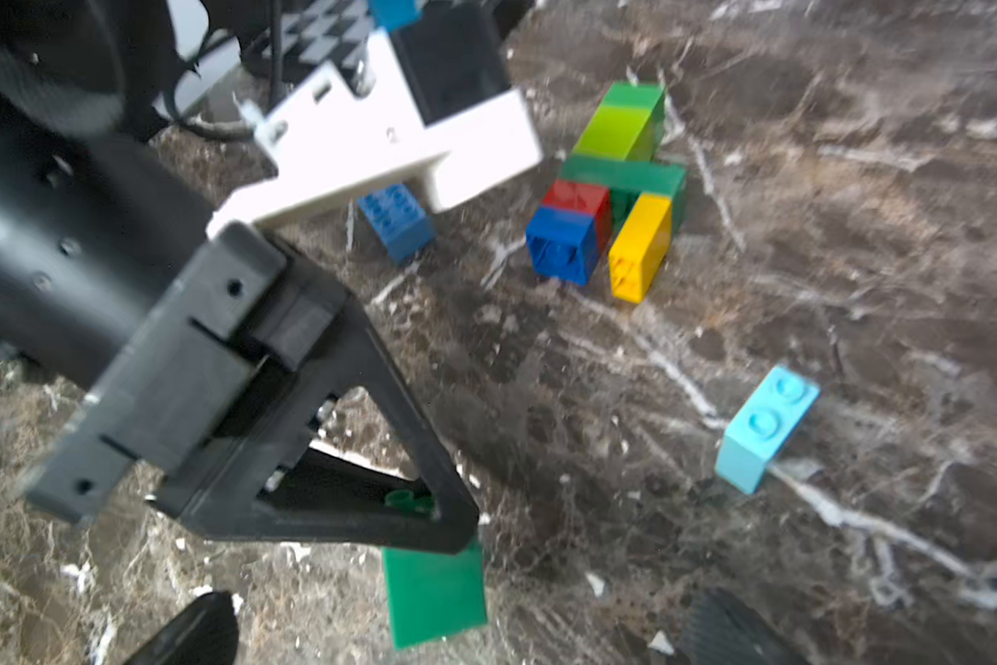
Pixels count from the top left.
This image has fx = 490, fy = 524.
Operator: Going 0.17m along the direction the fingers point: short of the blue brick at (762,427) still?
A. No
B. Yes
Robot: A.
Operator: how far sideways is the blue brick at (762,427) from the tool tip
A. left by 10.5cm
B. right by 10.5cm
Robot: B.
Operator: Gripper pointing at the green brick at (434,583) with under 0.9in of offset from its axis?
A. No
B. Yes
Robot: A.
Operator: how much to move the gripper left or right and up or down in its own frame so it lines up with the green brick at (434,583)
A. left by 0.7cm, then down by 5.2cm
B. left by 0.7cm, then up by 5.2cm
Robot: A.
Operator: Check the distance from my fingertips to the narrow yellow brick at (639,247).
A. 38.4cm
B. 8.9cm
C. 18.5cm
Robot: C.
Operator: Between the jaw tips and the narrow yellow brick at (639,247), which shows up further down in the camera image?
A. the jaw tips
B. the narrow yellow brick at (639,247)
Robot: A.
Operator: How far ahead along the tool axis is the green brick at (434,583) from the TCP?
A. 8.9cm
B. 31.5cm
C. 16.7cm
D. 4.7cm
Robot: D.
